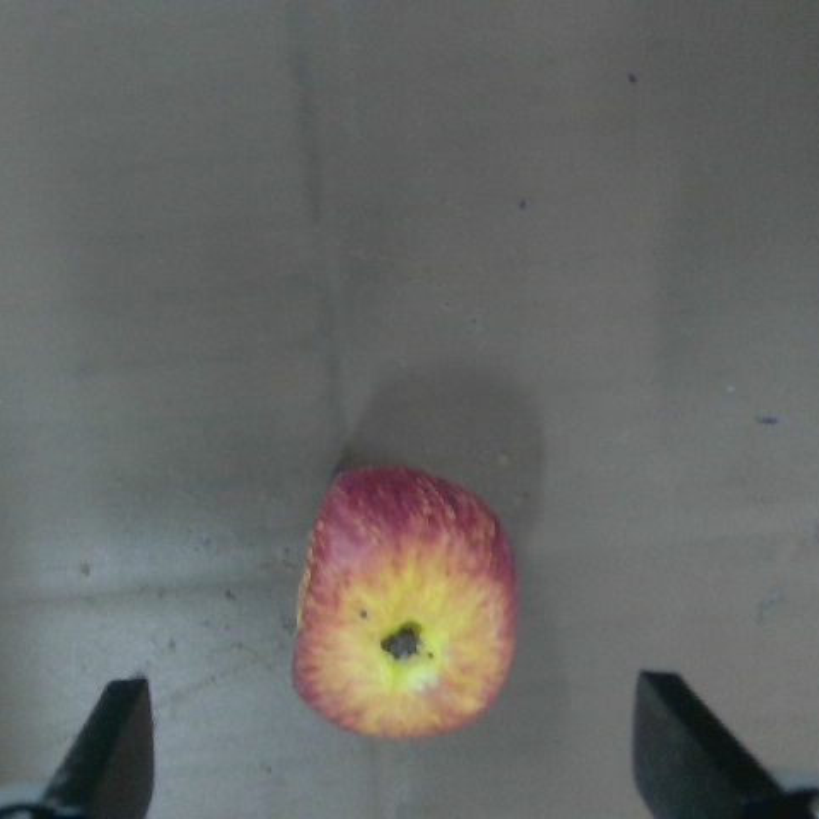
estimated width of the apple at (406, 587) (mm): 53
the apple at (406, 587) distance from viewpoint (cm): 19
